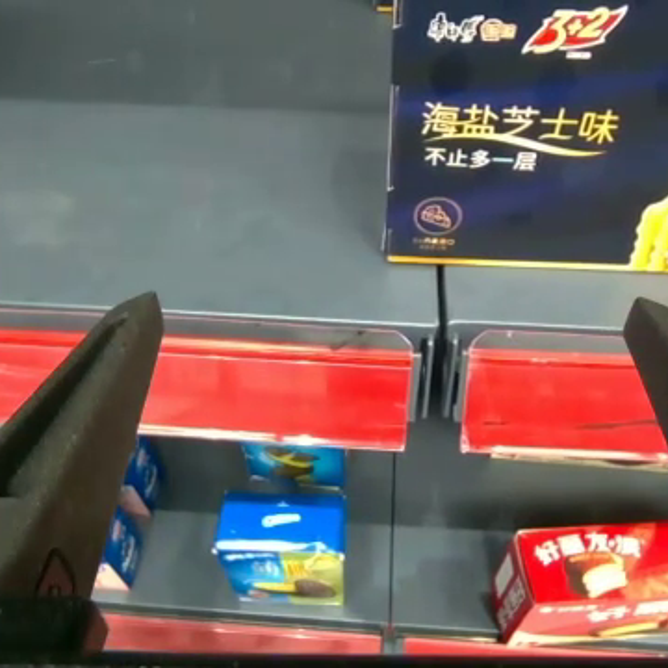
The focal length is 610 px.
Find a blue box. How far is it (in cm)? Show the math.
Position in the image: (281, 529)
Opposite edges: (214, 545), (344, 551)
Apparent size = √((344 − 214)² + (551 − 545)²) = 130 px
Real size ≈ 9.6 cm
Depth = focal length × real size / apparent size = 610 × 9.6 / 130 = 45.0 cm
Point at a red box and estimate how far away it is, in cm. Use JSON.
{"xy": [607, 581], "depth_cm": 44.5}
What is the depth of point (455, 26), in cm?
16.7
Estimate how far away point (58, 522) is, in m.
0.08
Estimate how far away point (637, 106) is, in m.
0.18
